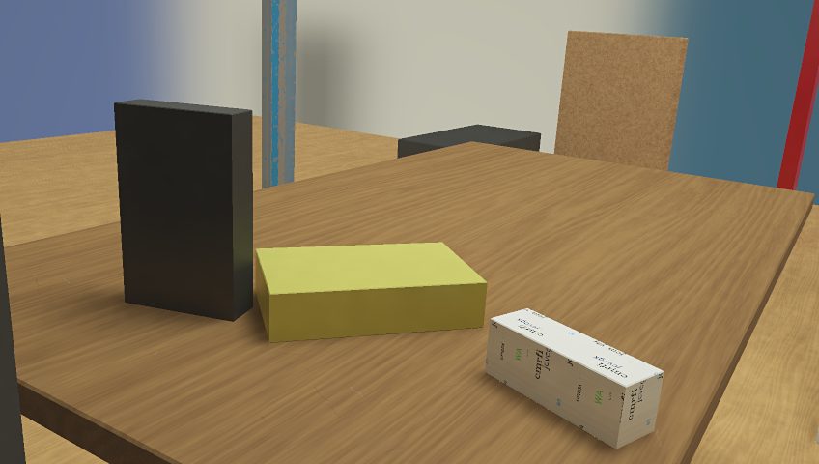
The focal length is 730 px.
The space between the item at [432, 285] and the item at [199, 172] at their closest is 0.6 centimeters.
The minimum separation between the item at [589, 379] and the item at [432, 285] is 7.0 centimeters.
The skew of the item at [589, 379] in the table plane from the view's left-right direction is 53°.
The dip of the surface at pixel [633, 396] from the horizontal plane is 90°.
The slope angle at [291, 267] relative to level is 0°.
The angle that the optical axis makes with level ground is 16°.
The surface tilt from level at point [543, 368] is 90°.
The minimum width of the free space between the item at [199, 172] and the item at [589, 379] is 23.1 centimeters.
